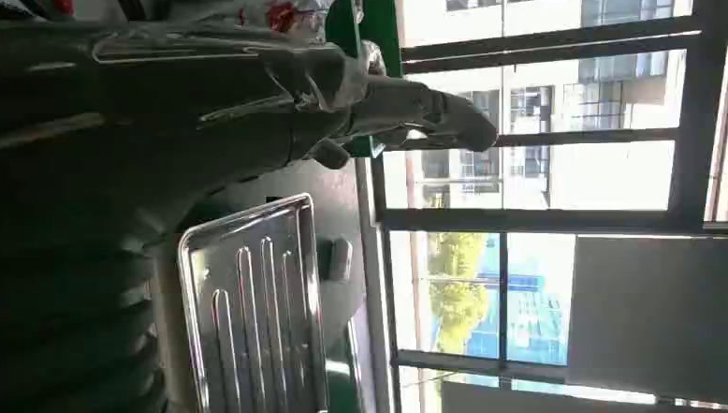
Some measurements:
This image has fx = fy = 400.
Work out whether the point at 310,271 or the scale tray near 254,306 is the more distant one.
the point at 310,271
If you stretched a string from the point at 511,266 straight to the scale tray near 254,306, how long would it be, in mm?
2040mm
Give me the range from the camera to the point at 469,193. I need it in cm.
222.4cm
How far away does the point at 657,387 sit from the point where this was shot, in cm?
169.7cm
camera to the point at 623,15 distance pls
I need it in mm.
1800mm
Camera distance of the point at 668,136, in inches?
69.7in
